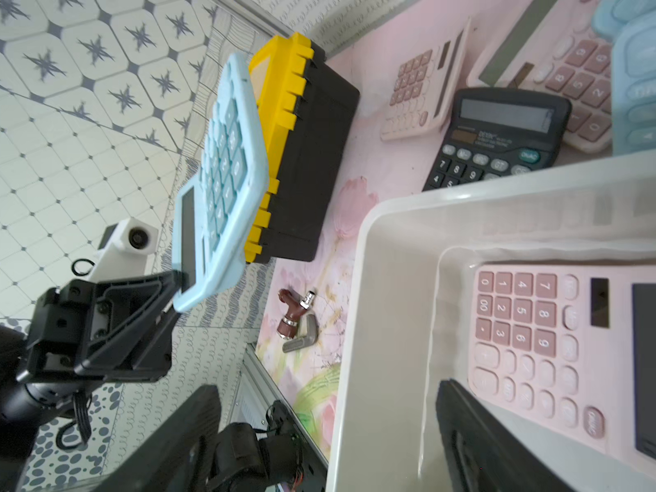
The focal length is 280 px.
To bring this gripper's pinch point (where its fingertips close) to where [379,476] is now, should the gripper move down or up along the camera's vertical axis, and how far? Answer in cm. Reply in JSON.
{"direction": "down", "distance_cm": 13.6}

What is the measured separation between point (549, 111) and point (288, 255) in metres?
0.40

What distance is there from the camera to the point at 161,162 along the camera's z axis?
0.57 metres

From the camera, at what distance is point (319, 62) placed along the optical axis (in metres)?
0.45

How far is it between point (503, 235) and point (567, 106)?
4.43 inches

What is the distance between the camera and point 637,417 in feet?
0.58

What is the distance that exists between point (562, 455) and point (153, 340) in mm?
340

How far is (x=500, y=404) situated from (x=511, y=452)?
23.2cm

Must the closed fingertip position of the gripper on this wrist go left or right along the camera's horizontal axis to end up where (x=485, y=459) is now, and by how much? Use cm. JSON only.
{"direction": "right", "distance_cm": 4.0}

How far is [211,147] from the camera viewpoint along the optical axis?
0.21m

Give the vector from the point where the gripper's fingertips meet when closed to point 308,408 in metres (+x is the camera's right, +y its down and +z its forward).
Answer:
(-0.034, 0.218, 0.394)

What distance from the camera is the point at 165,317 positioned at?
0.22 meters

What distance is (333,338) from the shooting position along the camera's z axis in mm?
471

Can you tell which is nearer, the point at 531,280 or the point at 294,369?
the point at 531,280

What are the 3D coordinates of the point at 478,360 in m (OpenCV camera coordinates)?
(0.145, 0.102, 0.269)

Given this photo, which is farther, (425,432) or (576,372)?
(425,432)

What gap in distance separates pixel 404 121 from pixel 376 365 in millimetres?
315

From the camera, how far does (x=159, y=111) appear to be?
0.55 metres

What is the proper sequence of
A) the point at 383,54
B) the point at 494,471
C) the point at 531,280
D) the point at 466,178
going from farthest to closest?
1. the point at 383,54
2. the point at 466,178
3. the point at 531,280
4. the point at 494,471

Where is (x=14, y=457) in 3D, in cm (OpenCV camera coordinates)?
(-26.5, 16.7, 23.3)

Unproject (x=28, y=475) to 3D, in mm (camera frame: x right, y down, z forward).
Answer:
(-576, 411, 532)

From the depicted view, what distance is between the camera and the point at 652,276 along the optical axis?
0.18 meters

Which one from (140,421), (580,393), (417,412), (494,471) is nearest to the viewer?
(494,471)

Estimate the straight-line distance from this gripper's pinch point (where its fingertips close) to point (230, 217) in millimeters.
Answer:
104

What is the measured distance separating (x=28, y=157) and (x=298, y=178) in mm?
459

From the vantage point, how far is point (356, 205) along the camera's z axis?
0.48m

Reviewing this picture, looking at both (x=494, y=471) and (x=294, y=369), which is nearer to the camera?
(x=494, y=471)
